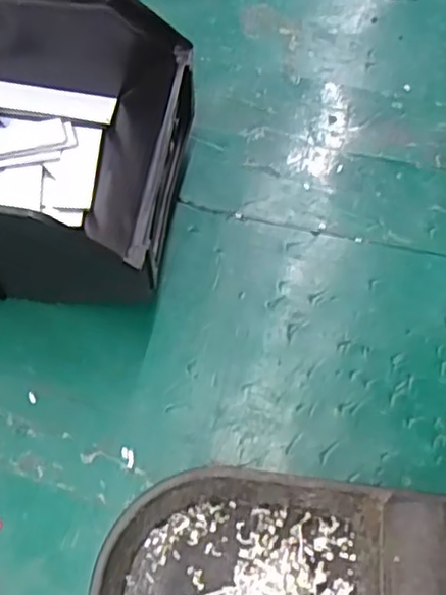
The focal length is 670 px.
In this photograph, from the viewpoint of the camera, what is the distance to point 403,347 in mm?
257

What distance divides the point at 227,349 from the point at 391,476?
0.07 meters

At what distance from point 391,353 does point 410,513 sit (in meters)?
0.07

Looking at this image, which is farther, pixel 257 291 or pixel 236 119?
pixel 236 119

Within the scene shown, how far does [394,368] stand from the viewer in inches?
9.99

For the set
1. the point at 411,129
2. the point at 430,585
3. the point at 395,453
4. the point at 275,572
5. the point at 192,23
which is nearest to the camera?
the point at 430,585

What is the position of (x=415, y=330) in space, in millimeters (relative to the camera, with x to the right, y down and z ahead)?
(71, 12, 260)

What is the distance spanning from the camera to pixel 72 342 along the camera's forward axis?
10.13 inches

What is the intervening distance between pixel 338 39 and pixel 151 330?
174 mm

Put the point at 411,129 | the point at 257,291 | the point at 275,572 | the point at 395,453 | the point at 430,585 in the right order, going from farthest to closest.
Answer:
the point at 411,129 → the point at 257,291 → the point at 395,453 → the point at 275,572 → the point at 430,585

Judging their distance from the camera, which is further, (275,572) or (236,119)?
(236,119)

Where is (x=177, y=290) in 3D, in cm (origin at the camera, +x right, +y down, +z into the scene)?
(-1.8, -0.3, 26.7)

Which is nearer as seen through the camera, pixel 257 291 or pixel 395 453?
pixel 395 453

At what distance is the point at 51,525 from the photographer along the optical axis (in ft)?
0.76

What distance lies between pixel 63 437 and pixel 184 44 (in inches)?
6.10

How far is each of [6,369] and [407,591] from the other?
0.15 metres

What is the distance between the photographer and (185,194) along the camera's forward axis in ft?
0.94

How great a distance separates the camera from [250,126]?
300 mm

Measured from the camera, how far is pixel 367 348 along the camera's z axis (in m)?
0.26

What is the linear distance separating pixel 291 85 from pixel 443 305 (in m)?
0.12

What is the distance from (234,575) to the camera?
0.723 feet

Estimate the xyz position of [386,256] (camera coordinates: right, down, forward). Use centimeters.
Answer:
(6.4, -1.7, 27.4)

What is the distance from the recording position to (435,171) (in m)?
0.29
